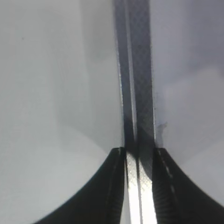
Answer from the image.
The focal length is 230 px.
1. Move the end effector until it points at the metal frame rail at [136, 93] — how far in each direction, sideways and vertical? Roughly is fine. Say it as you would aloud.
Zero centimetres to the left / three centimetres up.
